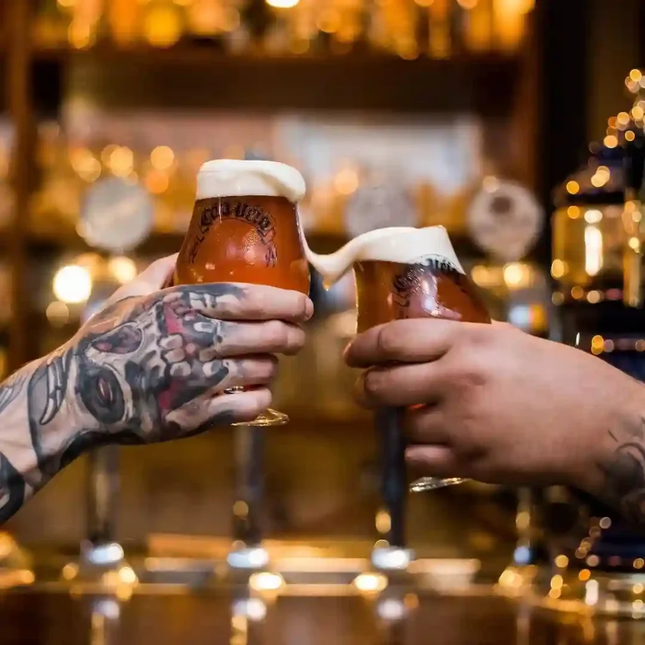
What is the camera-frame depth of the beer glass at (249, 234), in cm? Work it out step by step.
Edges: (173, 276), (310, 278)
True span across the line of sight ≈ 8.4 cm
Apparent span = sqrt((310 - 173)^2 + (278 - 276)^2) = 137 px
Focal length ≈ 1870 px
Depth = focal length * true span / apparent span = 1870 * 8.4 / 137 = 114.7 cm
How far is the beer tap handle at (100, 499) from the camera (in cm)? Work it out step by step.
Edges: (102, 447), (102, 566)
True span across the line of sight ≈ 9.3 cm
Apparent span = 566 - 447 = 119 px
Depth = focal length * true span / apparent span = 1870 * 9.3 / 119 = 146.1 cm
